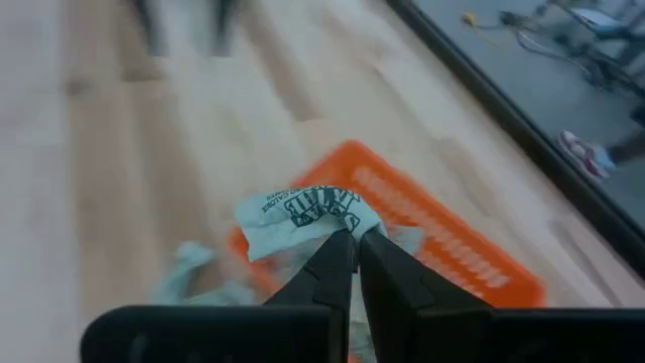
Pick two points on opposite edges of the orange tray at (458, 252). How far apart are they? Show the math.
Actual size ≈ 15.1 cm
Opposite edges: (321, 161), (543, 294)
Size in pixels = √((543 - 321)² + (294 - 161)²) = 259 px
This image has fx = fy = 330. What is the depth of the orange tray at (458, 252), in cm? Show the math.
Depth = focal length × actual size / size in pixels = 330 × 15.1 / 259 = 19.2 cm
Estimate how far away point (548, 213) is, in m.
0.30
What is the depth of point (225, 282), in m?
0.21
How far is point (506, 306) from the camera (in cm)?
19.9
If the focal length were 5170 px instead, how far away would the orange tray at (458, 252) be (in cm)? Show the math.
Depth = focal length × actual size / size in pixels = 5170 × 15.1 / 259 = 301.4 cm
